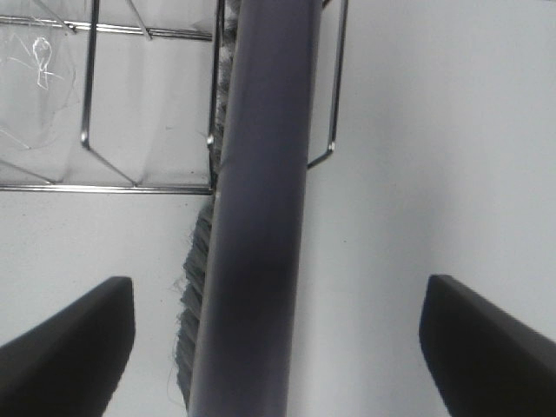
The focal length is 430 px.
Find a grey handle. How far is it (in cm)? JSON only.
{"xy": [261, 174], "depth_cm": 14.6}
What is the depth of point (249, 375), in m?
0.135
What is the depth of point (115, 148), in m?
0.234
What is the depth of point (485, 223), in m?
0.265
